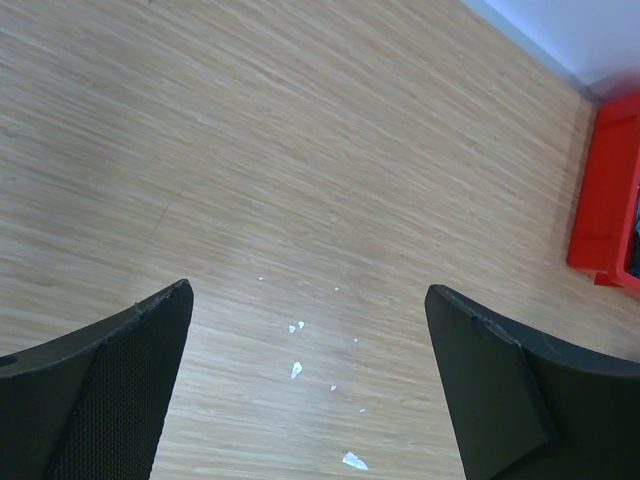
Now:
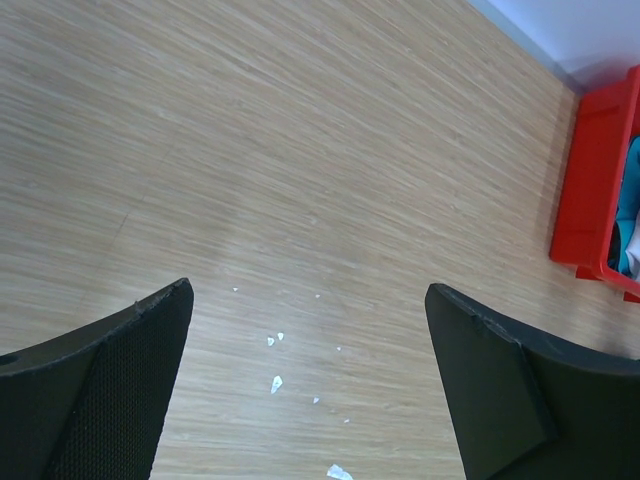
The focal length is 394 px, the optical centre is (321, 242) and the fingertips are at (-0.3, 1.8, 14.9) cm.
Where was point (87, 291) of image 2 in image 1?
[130, 273]
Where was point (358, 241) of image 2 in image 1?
[376, 239]
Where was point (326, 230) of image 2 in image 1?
[346, 227]
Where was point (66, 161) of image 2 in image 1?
[119, 159]
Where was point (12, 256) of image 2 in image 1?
[70, 239]
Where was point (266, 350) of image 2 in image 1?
[288, 337]
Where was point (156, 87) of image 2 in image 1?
[196, 95]
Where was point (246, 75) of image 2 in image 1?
[275, 85]
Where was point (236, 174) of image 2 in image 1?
[264, 173]
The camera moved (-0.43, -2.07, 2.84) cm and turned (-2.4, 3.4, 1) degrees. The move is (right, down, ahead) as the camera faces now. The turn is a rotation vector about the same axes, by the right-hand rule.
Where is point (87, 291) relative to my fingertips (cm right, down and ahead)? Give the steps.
Same point in image 1: (130, 273)
Lens distortion: small
With the camera's turn undone = (130, 273) rotated by (2.4, -3.4, -1) degrees = (101, 261)
Disparity in y = 261 − 291 = -30 px
Pixels from centre = 261 − 242 = 19 px
Depth = (focal length × move down − pixels from centre × move ahead) / disparity = (394 × (-2.07) − 19 × 2.84) / (-30) = (-815.58 − 53.96) / (-30) = -869.54 / (-30) = 29.0 cm
Right of the camera ≈ -17.4 cm
Down from the camera ≈ 3.7 cm
Offset = (right, down, depth) − fingertips = (-17.4, 3.7, 29.0) − (-0.3, 1.8, 14.9) = (-17.1, 1.9, 14.1) cm
Would the fingertips close on that exact spot? no
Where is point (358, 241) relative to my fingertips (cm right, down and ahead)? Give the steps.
Same point in image 1: (376, 239)
Lens distortion: small
With the camera's turn undone = (376, 239) rotated by (2.4, -3.4, -1) degrees = (352, 222)
Disparity in y = 222 − 241 = -19 px
Pixels from centre = 222 − 242 = -20 px
Depth = (focal length × move down − pixels from centre × move ahead) / disparity = (394 × (-2.07) − (-20) × 2.84) / (-19) = (-815.58 − (-56.8)) / (-19) = -758.78 / (-19) = 39.9 cm
Right of the camera = (x − centre x) × depth / focal length = (358 − 321) × 39.9 / 394 = 3.7 cm
Down from the camera = (y − centre y) × depth / focal length = (241 − 242) × 39.9 / 394 = -0.1 cm
Offset = (right, down, depth) − fingertips = (3.7, -0.1, 39.9) − (-0.3, 1.8, 14.9) = (4.0, -1.9, 25.0) cm
Would the fingertips close on that exact spot? no
